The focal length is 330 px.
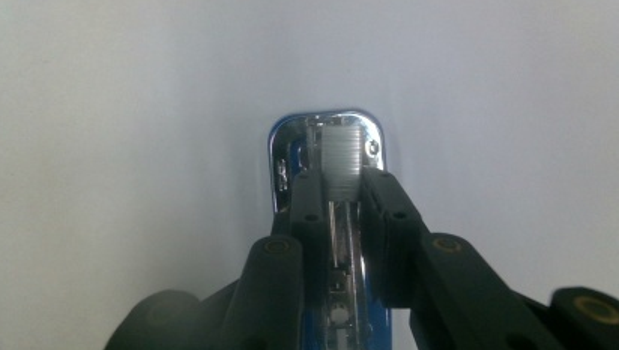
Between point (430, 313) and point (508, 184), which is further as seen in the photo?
point (508, 184)

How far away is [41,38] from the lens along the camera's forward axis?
175mm

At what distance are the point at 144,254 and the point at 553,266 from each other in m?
0.213

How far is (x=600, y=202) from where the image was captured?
16.2 centimetres

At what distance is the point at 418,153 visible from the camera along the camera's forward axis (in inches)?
6.55

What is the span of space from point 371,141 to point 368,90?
0.033 m

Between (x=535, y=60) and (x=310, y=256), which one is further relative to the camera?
(x=535, y=60)

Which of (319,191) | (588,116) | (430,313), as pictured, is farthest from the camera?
(588,116)

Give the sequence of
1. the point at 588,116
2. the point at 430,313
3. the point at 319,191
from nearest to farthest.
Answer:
1. the point at 430,313
2. the point at 319,191
3. the point at 588,116

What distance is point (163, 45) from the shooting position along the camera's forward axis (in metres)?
0.172

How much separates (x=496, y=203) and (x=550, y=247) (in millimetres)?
35

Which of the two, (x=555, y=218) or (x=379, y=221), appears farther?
(x=555, y=218)

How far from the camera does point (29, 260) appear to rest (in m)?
0.178

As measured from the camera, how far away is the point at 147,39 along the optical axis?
0.172 meters

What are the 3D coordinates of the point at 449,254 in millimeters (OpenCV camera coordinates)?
(29, 16, 66)

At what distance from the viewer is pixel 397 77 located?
0.166 metres

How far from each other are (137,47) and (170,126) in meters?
0.046

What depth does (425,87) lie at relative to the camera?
0.165 m

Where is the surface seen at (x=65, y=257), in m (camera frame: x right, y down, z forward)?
(-0.133, 0.045, 0.177)

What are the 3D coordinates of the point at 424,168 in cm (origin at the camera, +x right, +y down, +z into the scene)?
(5.9, -0.3, 16.6)

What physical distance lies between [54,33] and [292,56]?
12.9 centimetres

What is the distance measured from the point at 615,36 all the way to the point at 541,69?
3.8 centimetres

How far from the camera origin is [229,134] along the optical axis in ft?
0.561
